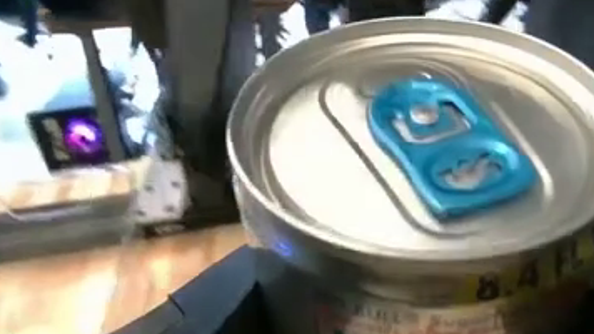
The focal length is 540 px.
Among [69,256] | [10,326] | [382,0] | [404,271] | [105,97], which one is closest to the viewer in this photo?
[404,271]

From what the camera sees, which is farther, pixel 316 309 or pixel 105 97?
pixel 105 97

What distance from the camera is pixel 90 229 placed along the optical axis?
584 millimetres

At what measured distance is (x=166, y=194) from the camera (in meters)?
0.60

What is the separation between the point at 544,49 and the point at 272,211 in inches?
1.96

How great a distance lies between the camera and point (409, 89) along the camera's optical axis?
0.253 ft

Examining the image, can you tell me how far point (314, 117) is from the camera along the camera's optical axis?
7.7 cm

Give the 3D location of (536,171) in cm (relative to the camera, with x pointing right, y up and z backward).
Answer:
(3.1, -0.1, -6.6)

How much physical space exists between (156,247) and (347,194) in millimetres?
525

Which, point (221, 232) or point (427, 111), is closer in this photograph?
point (427, 111)

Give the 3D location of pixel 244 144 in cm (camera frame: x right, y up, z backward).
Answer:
(-0.7, 0.3, -7.4)

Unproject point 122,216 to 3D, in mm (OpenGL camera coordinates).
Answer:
(-180, -51, -590)

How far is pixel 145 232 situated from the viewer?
0.59 metres

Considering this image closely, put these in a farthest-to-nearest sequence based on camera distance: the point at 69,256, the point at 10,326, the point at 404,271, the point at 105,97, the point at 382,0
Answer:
the point at 105,97
the point at 69,256
the point at 10,326
the point at 382,0
the point at 404,271

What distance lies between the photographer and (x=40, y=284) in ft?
1.76

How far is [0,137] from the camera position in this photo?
9.699ft

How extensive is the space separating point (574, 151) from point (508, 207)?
0.044ft

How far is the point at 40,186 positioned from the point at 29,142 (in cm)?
241.6

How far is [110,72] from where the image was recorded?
6.187ft

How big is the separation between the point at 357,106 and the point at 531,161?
25 millimetres

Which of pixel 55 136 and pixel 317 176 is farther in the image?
pixel 55 136

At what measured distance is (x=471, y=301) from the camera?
0.06 meters
